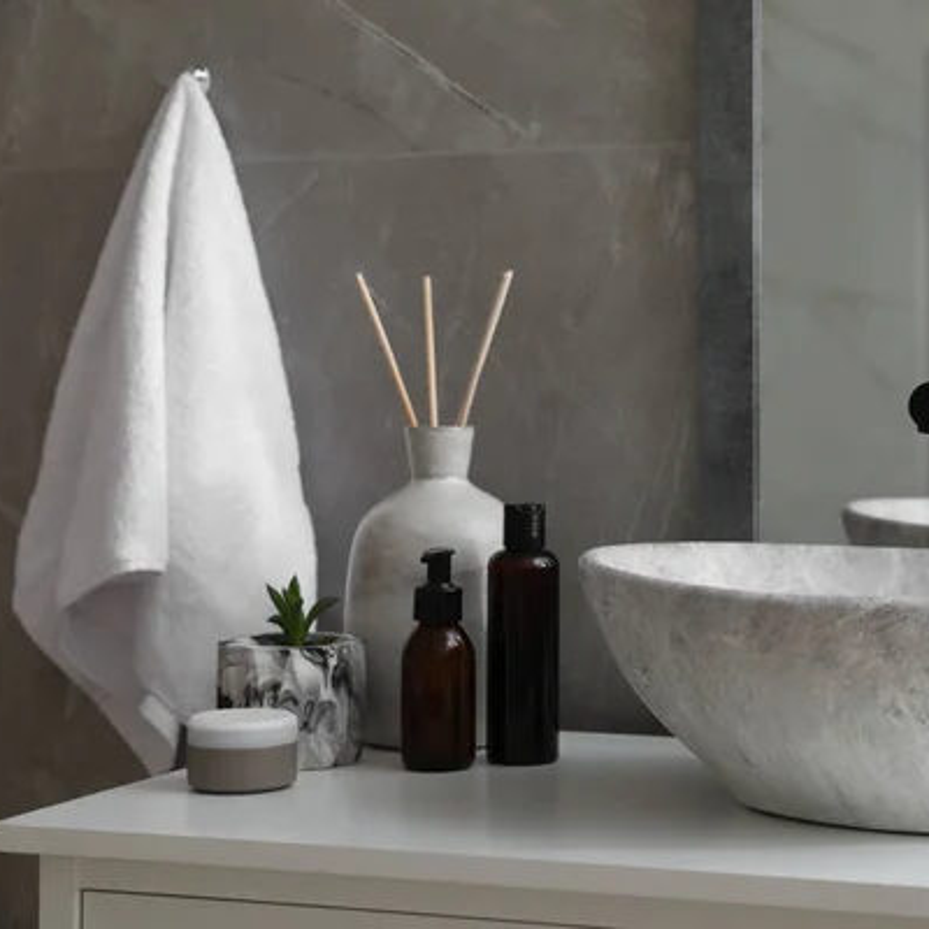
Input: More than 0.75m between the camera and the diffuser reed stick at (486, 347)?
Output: Yes.
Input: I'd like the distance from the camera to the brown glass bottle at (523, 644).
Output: 1.67m or so.
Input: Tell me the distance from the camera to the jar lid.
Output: Roughly 1.58m.
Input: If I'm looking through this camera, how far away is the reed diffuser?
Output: I'd estimate 1.71m.
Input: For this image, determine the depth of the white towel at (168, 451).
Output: Depth: 1.80m.
